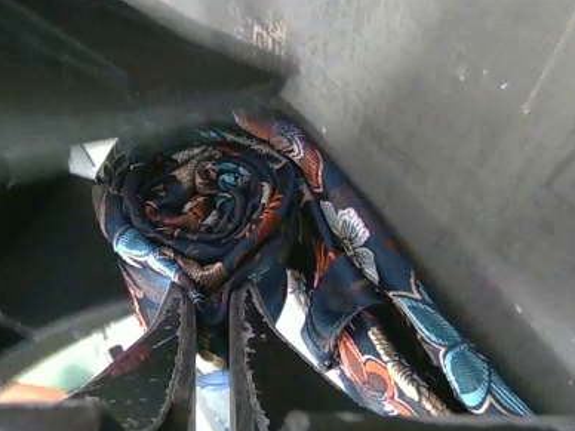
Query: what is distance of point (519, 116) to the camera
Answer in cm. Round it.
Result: 9
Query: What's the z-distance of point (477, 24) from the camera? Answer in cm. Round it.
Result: 9
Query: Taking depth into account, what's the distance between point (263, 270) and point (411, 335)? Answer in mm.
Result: 36
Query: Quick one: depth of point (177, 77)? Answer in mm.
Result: 130
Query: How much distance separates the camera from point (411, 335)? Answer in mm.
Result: 126
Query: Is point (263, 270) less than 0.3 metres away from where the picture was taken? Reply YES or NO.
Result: YES.
